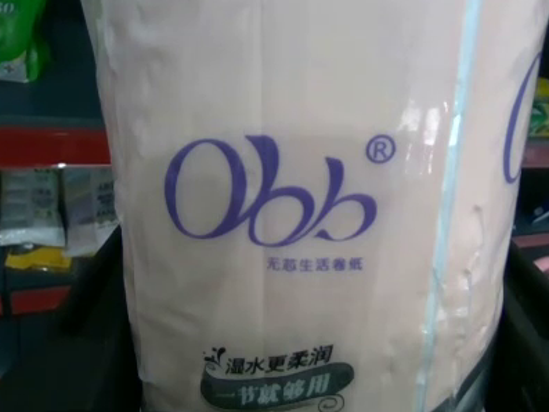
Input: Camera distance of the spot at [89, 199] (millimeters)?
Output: 775 mm
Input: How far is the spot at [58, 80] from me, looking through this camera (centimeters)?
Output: 43.6 cm
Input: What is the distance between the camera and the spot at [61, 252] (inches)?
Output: 29.5 in
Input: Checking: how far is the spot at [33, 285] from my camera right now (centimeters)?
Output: 73.2 cm
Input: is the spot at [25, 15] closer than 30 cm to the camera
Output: no
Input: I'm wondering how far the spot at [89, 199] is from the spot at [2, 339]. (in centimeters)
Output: 49.0 cm
